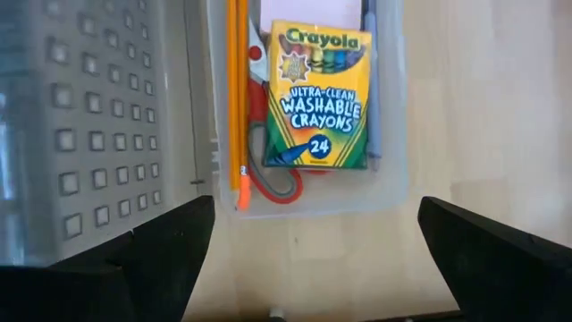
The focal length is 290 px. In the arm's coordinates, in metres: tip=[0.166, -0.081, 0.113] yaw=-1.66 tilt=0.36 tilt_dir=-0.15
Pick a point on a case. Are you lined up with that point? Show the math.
Case: at (304, 201)
Going straight down, the gripper lands at: (298, 189)
Error right in the picture ~ 0.005 m
Error up in the picture ~ -0.011 m
Picture right, in the arm's axes = (cos(yaw), sin(yaw)) = (cos(-1.66), sin(-1.66)) = (-0.089, -0.996)
Picture up, in the arm's axes = (-sin(yaw), cos(yaw)) = (0.996, -0.089)
Move = error right * picture right + error up * picture up = 0.005 * (-0.089, -0.996) + (-0.011) * (0.996, -0.089) = (-0.011, -0.004) m
Goal = tip + move = (0.166, -0.081) + (-0.011, -0.004) = (0.155, -0.085) m
Length of the move = sqrt((-0.011)**2 + (-0.004)**2) = 0.012 m
Lined up (within 0.02 m)? 0.012 < 0.02, so yes
